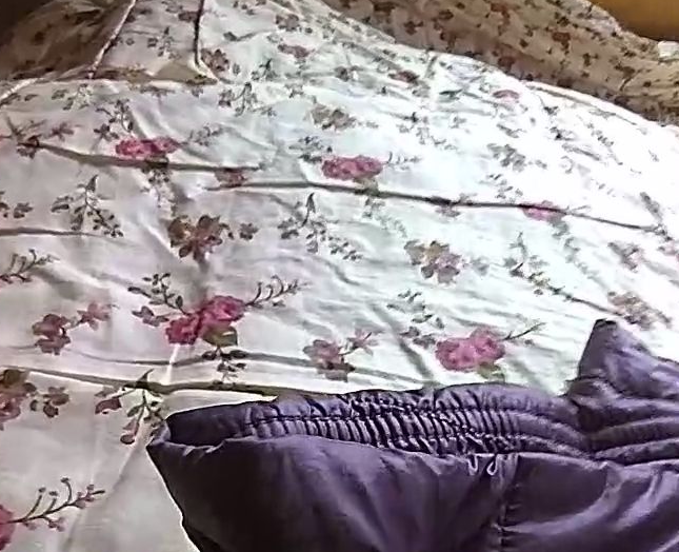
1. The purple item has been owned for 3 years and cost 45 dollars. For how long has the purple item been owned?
3 years
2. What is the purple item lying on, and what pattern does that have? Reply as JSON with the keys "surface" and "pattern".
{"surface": "light-coloured fabric cover", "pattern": "floral"}
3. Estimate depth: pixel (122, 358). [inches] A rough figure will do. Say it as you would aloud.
Eight inches
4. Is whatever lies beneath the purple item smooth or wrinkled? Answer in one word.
Wrinkled
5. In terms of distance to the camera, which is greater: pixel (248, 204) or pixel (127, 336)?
Pixel (248, 204)
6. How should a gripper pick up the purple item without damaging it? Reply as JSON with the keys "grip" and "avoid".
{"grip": "pinch a thick fold of the fabric gently and lift slowly", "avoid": "snagging or tugging hard on the stitching"}
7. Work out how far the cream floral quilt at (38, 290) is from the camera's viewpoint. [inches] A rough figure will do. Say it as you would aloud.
Nine inches
